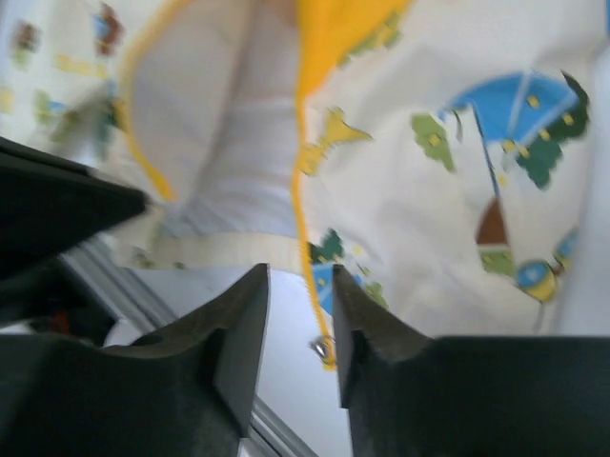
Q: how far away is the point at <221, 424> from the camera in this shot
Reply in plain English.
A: It's 8 cm away.
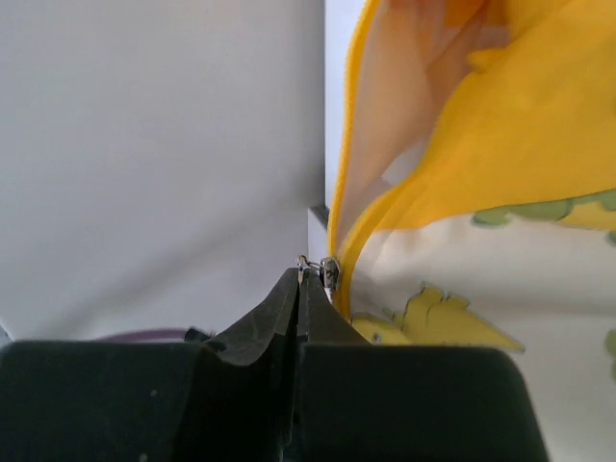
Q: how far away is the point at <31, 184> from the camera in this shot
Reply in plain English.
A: It's 51 cm away.
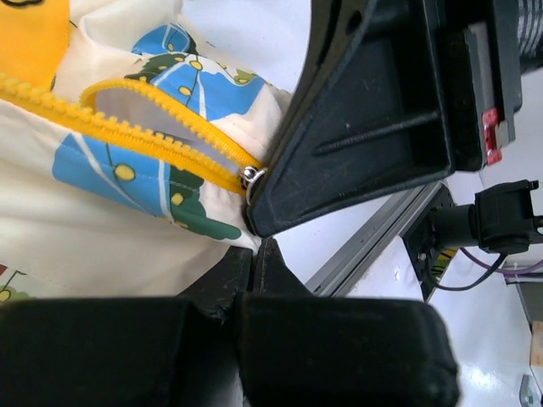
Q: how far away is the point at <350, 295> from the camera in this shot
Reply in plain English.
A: It's 36 cm away.
